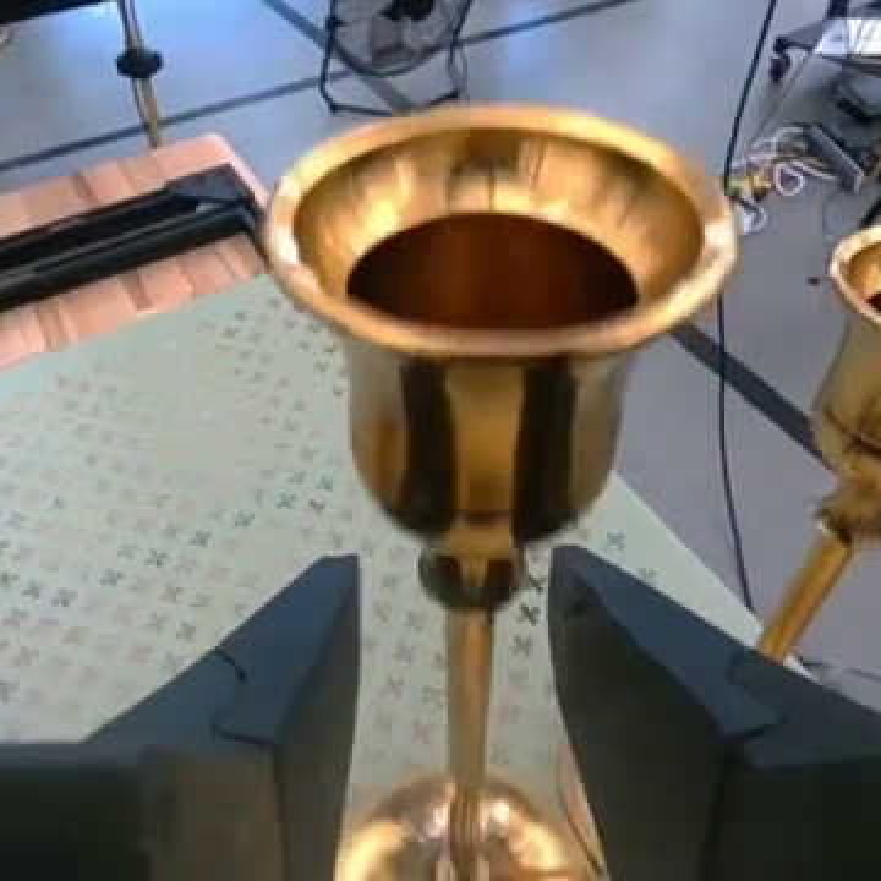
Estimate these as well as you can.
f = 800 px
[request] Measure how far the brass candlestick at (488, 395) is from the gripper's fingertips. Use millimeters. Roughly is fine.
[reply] 50 mm
